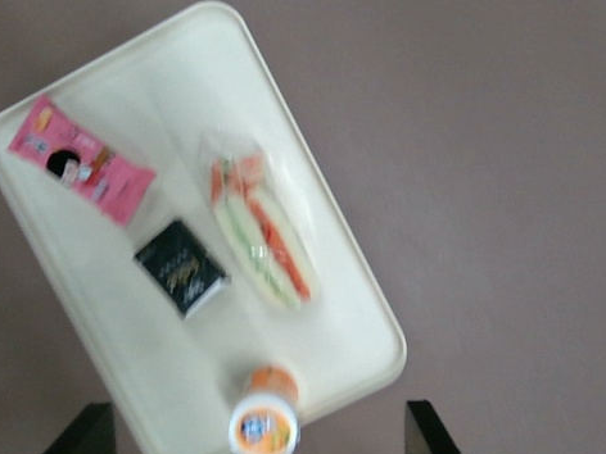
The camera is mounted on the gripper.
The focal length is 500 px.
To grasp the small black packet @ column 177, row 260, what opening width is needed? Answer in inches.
approximately 2.0 inches

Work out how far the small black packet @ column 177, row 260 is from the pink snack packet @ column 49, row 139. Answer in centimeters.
approximately 15.1 centimeters

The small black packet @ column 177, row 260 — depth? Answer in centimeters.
approximately 43.4 centimeters

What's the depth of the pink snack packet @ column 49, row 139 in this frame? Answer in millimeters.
approximately 420 millimeters

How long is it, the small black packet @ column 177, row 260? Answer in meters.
approximately 0.071 meters

